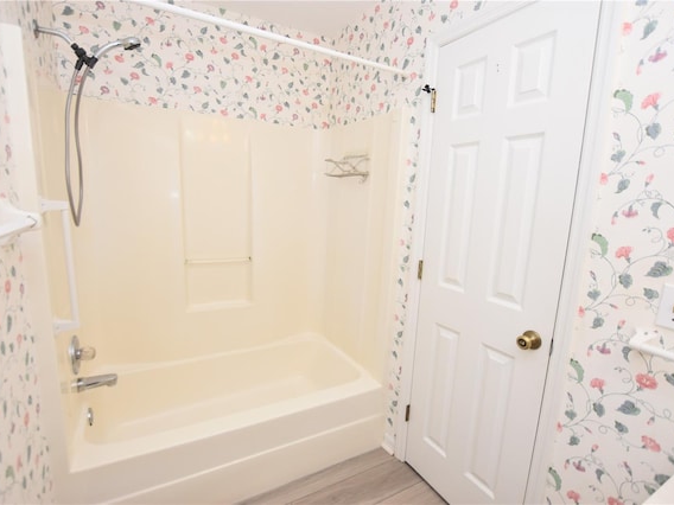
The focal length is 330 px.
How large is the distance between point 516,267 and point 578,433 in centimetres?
59

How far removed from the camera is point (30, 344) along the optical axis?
1.08m

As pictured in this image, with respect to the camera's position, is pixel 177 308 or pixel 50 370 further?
pixel 177 308

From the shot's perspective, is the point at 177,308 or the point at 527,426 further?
the point at 177,308

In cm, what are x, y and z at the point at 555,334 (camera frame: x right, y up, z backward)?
(76, -29, -119)

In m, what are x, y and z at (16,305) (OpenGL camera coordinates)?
(-0.98, -0.16, -0.98)

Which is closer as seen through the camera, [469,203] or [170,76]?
[469,203]

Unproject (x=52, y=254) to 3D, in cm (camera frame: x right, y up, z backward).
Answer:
(-112, -1, -127)

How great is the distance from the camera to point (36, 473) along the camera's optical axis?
1.08 m

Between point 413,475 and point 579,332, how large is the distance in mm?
1203

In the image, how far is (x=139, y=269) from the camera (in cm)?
198

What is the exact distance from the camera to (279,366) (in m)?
2.44

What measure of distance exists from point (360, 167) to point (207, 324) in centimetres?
145

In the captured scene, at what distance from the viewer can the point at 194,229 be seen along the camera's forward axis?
6.86ft

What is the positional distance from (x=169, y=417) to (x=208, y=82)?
209 cm

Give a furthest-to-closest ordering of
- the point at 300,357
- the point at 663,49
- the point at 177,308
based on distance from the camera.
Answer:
the point at 300,357 → the point at 177,308 → the point at 663,49

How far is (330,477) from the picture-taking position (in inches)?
68.9

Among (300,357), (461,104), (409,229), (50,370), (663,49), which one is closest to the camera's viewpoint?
(663,49)

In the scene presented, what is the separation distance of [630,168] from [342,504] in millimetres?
1779

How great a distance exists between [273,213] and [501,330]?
62.5 inches

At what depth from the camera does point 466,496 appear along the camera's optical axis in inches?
60.4

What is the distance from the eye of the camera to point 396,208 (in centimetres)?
178

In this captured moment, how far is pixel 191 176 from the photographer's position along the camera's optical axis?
203cm
